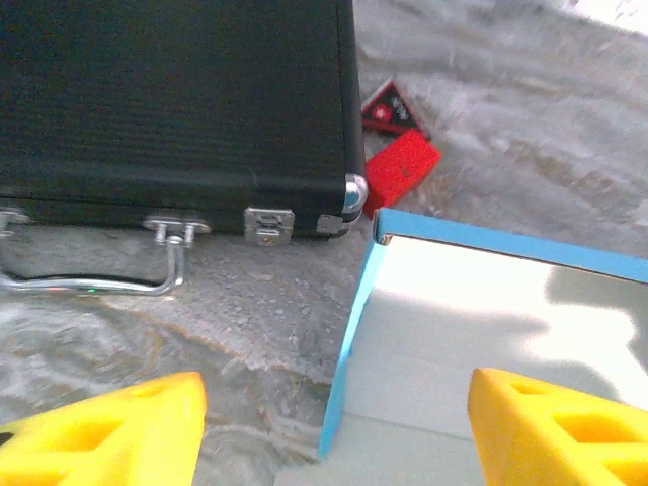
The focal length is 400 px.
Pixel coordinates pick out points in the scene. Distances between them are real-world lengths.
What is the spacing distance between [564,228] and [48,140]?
34.3 cm

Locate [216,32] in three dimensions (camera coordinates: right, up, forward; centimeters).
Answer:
(-6.8, 12.7, 23.7)

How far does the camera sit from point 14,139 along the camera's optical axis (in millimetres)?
188

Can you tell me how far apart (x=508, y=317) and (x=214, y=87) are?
0.630 feet

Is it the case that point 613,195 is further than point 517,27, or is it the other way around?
point 517,27

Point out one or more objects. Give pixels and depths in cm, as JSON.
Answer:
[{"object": "handle", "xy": [170, 268], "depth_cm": 22.2}]

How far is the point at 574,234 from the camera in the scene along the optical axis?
12.07 inches

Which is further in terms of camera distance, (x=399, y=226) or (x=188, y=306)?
(x=188, y=306)

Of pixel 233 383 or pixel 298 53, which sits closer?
pixel 233 383

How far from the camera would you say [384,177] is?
259 mm

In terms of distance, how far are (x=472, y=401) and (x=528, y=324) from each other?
0.097 meters

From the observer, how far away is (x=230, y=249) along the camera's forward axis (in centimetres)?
25.3

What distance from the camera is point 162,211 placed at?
0.694ft

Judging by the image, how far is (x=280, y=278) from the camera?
0.251 m

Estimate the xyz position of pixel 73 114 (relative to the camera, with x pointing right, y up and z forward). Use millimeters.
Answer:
(-129, 65, 199)

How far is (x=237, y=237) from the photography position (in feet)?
0.841

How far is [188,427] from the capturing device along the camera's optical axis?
0.086 metres

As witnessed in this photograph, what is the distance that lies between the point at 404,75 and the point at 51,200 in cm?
28.2
